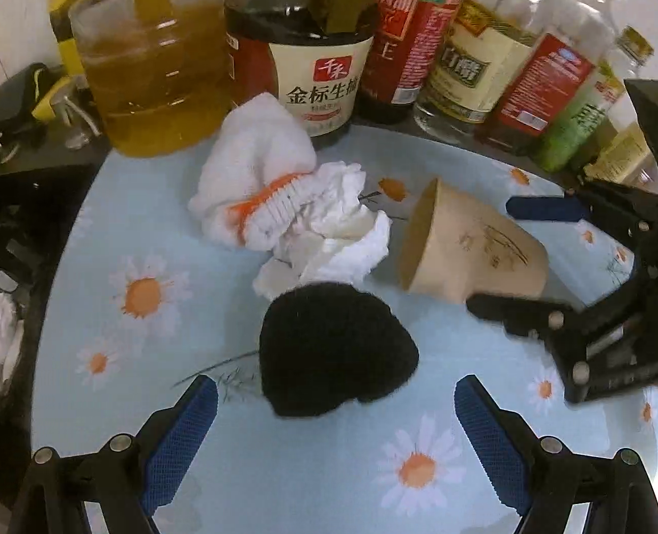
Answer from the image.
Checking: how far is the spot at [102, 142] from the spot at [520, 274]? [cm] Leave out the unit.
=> 34.4
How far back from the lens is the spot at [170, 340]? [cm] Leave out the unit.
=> 16.2
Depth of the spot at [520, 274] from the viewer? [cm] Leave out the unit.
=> 16.2
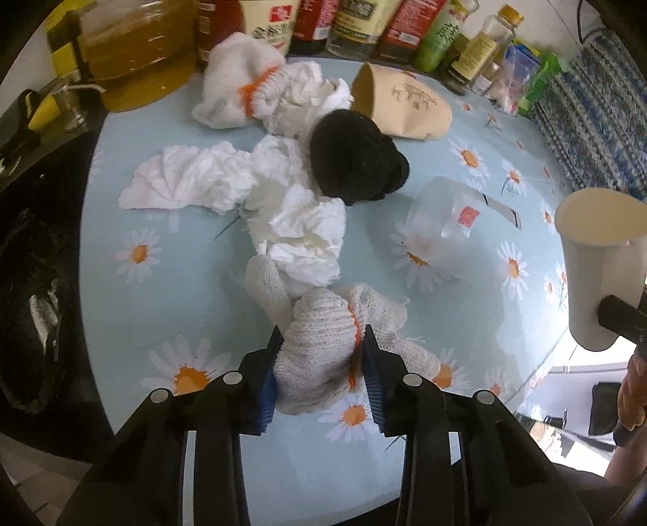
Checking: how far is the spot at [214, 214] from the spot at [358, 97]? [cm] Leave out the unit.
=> 15.1
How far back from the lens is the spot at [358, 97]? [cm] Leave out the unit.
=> 17.3
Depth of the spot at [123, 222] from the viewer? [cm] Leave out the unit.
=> 13.1
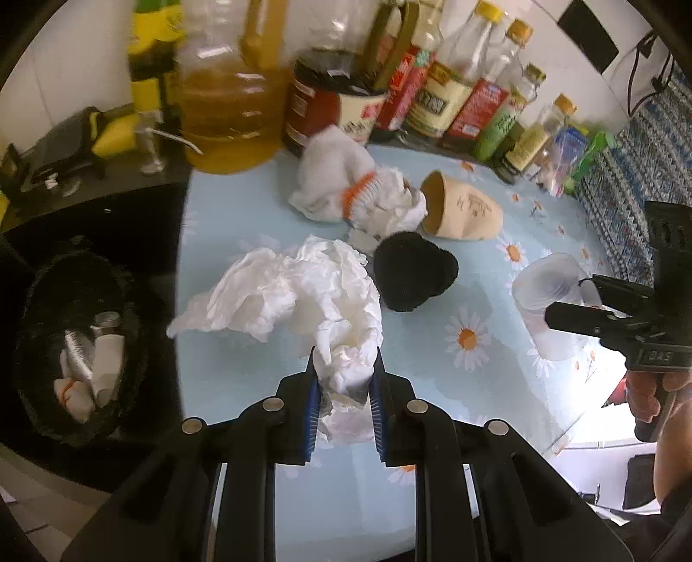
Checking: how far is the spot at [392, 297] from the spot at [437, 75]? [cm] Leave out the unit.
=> 26.7
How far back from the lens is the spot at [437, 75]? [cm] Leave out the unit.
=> 22.6
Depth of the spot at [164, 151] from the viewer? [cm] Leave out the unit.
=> 21.7
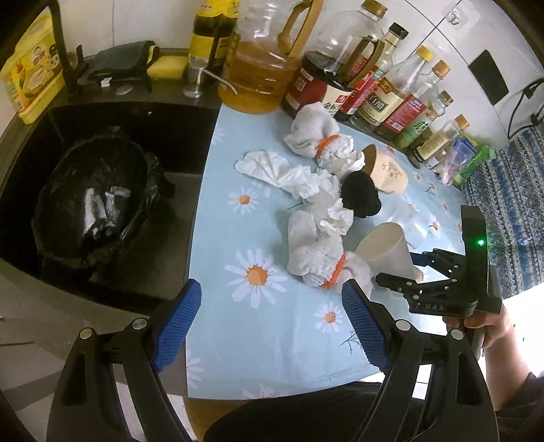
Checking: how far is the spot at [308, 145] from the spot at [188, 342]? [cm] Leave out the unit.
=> 27.9
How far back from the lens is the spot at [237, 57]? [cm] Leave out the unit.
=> 21.5
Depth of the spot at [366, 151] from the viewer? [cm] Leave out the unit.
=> 31.8
